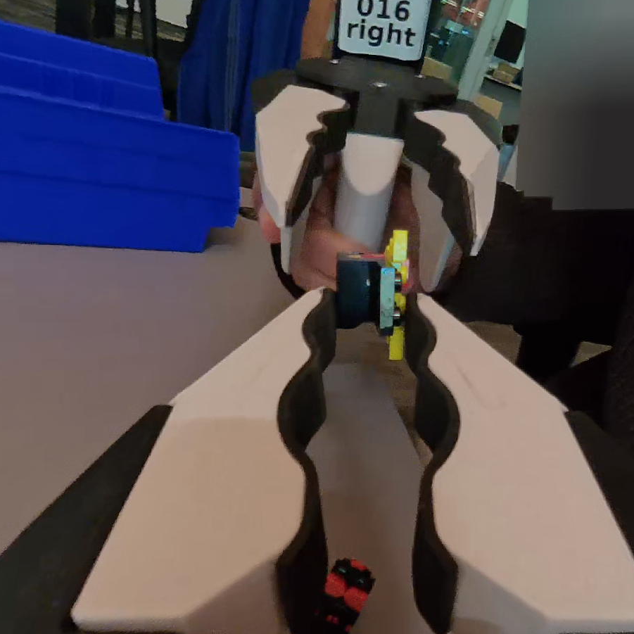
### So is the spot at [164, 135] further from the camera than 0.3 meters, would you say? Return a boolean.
True

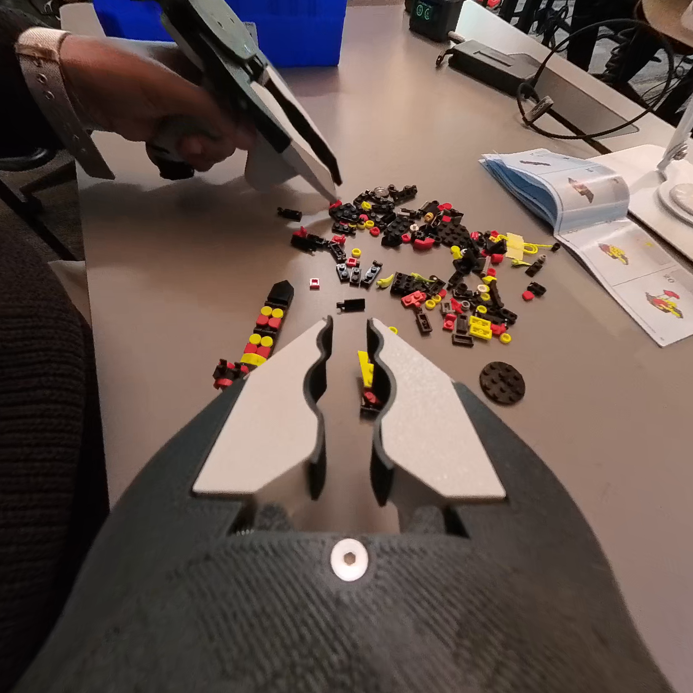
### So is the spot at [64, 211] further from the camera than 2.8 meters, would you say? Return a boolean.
False

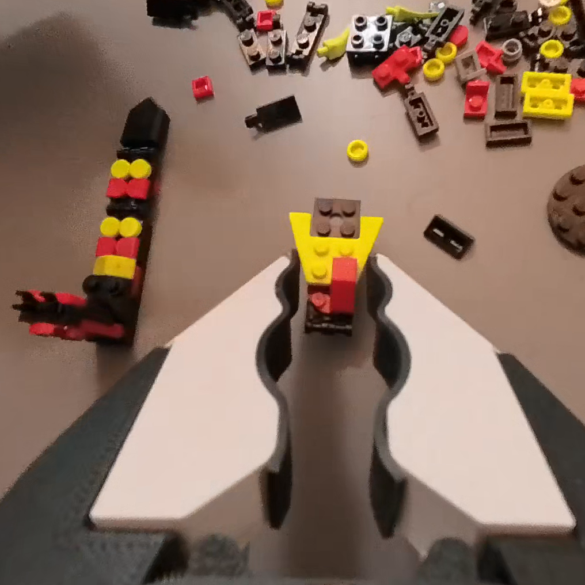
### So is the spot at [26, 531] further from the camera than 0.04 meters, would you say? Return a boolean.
True

